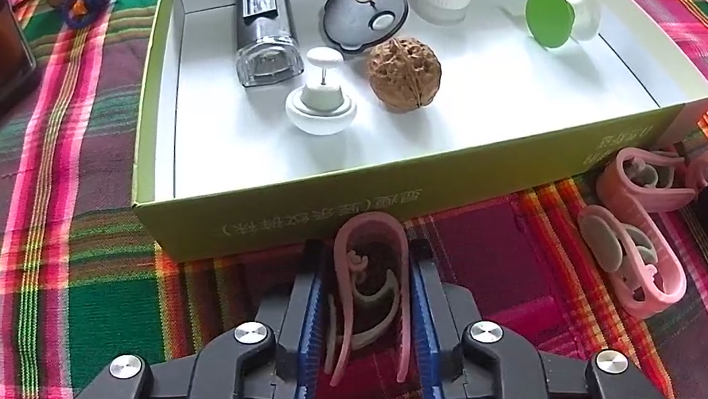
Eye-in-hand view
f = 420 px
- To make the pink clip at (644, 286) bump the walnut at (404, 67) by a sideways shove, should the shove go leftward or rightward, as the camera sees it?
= leftward
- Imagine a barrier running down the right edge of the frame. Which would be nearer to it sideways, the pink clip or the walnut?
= the pink clip
